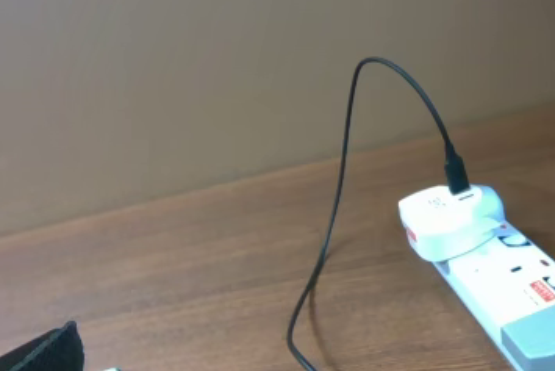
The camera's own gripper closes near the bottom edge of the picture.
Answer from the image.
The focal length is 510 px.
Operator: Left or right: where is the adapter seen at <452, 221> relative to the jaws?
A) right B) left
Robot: A)
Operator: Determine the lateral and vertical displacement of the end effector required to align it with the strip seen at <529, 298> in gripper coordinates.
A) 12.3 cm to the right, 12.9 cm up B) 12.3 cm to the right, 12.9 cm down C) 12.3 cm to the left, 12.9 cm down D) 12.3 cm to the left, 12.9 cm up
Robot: B)
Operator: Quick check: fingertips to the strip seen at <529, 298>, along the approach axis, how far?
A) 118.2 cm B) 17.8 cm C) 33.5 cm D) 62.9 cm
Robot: B)
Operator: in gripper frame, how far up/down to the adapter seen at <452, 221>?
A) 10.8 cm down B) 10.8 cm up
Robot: A)
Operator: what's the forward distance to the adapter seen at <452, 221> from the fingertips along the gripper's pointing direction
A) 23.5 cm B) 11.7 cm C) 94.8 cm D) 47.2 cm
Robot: A)
